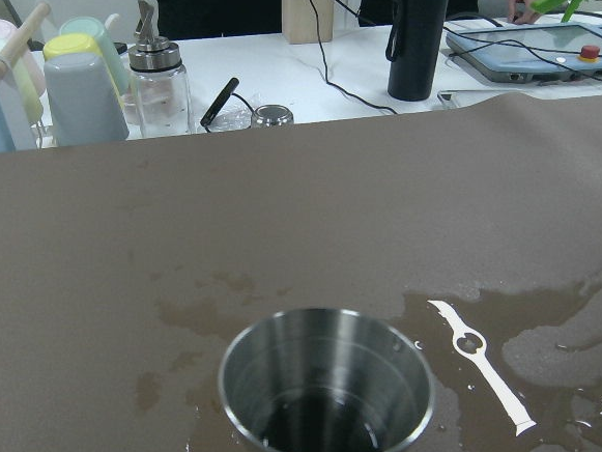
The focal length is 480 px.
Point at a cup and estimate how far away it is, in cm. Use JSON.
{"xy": [325, 391], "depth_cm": 19.4}
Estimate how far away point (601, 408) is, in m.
0.235
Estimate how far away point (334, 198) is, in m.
0.381
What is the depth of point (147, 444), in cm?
22.4
